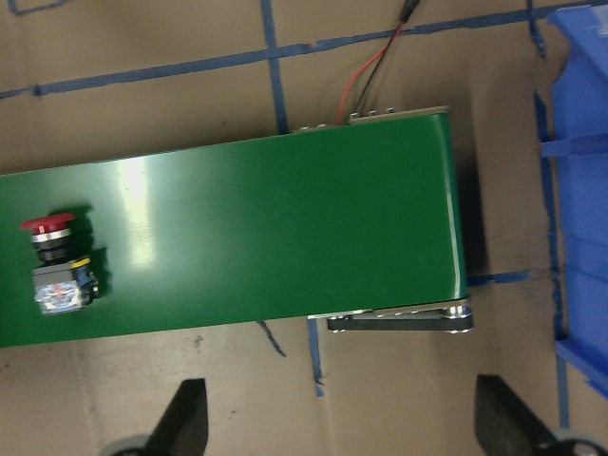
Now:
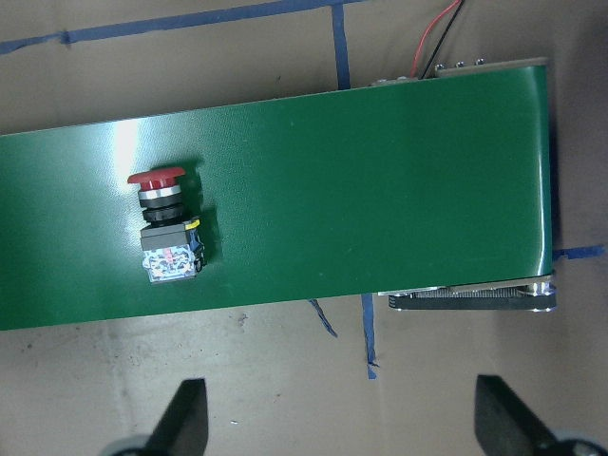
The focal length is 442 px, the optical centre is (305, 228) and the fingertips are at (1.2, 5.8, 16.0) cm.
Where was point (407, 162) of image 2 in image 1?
[325, 200]
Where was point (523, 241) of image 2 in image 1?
[437, 269]
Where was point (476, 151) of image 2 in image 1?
[388, 190]
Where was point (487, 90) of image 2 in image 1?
[396, 136]
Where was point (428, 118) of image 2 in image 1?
[344, 161]
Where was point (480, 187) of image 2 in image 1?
[394, 221]
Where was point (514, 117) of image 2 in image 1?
[421, 160]
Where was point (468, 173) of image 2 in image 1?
[382, 209]
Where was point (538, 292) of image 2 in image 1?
[455, 315]
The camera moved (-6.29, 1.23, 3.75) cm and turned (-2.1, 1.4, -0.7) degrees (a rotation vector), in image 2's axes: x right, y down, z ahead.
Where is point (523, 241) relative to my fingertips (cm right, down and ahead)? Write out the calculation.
Match in image 1: (437, 269)
Lens distortion: small
Without the rotation = (437, 269) rotated by (2.1, -1.4, 0.7) degrees = (425, 254)
Parallax in x = 425 − 523 = -98 px
Pixels from centre = 425 − 305 = 120 px
Depth = (focal length × move right − pixels from centre × move ahead) / parallax = (442 × (-6.29) − 120 × 3.75) / (-98) = (-2780.18 − 450) / (-98) = -3230.18 / (-98) = 33.0 cm
Right of the camera = (x − centre x) × depth / focal length = (523 − 305) × 33.0 / 442 = 16.3 cm
Down from the camera = (y − centre y) × depth / focal length = (241 − 228) × 33.0 / 442 = 1.0 cm
Offset = (right, down, depth) − fingertips = (16.3, 1.0, 33.0) − (1.2, 5.8, 16.0) = (15.1, -4.8, 17.0) cm
Between the fingers? no
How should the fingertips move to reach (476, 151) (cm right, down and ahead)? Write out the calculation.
Match in image 1: (388, 190)
Lens distortion: small
Without the rotation = (388, 190) rotated by (2.1, -1.4, 0.7) degrees = (378, 175)
Parallax in x = 378 − 476 = -98 px
Pixels from centre = 378 − 305 = 73 px
Depth = (focal length × move right − pixels from centre × move ahead) / parallax = (442 × (-6.29) − 73 × 3.75) / (-98) = (-2780.18 − 273.75) / (-98) = -3053.93 / (-98) = 31.2 cm
Right of the camera = (x − centre x) × depth / focal length = (476 − 305) × 31.2 / 442 = 12.1 cm
Down from the camera = (y − centre y) × depth / focal length = (151 − 228) × 31.2 / 442 = -5.4 cm
Offset = (right, down, depth) − fingertips = (12.1, -5.4, 31.2) − (1.2, 5.8, 16.0) = (10.9, -11.2, 15.2) cm
Between the fingers? no
